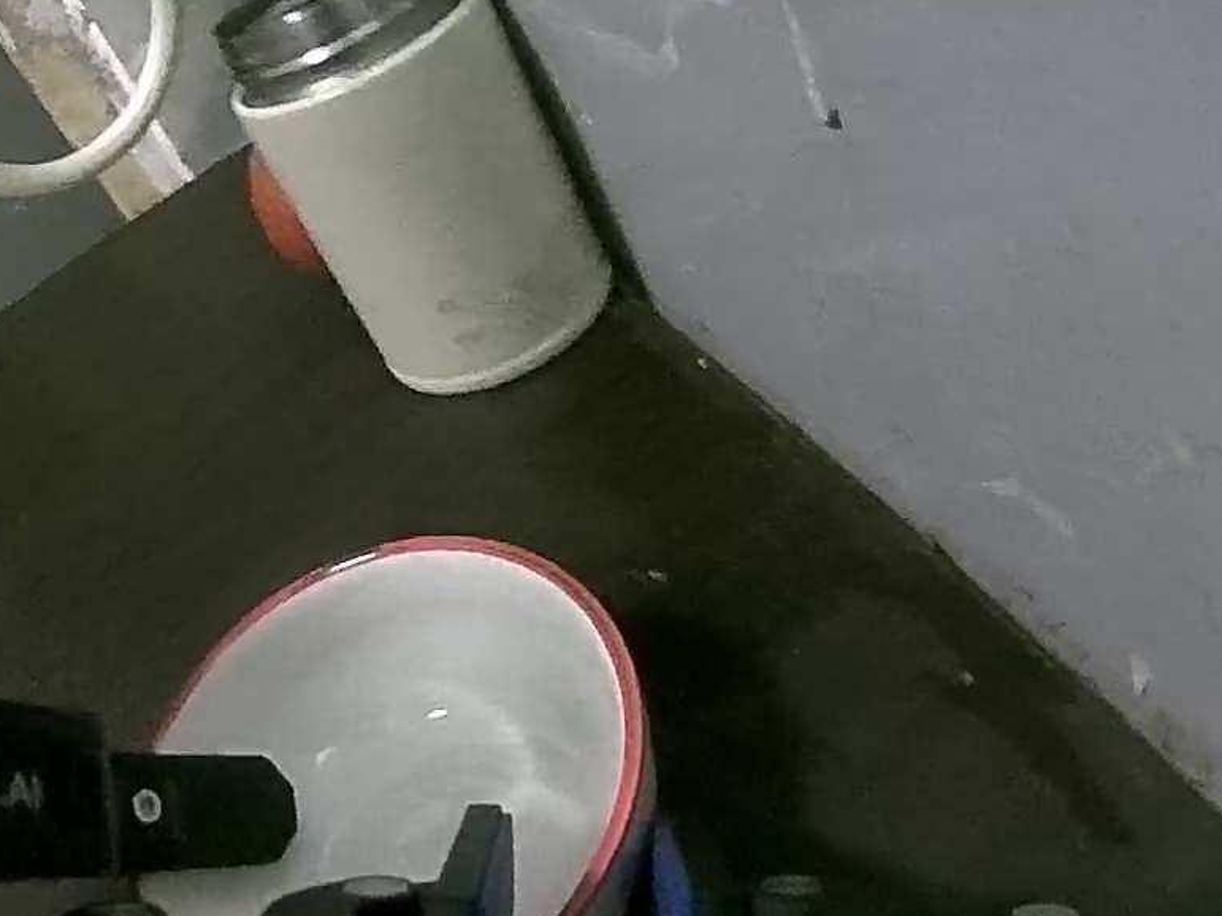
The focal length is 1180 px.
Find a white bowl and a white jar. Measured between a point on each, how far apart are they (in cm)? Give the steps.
White bowl: at (416, 680), depth ≈ 18.3 cm
White jar: at (381, 92), depth ≈ 24.2 cm
Offset across the image ≈ 12.2 cm
Depth offset = 24.2 - 18.3 = 5.9 cm
Distance = √(offset across the image² + depth offset²) = √(12.2² + 5.9²) = 13.6 cm
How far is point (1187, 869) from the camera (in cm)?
15.7
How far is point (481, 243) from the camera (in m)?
0.271
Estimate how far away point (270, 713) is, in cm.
18.1
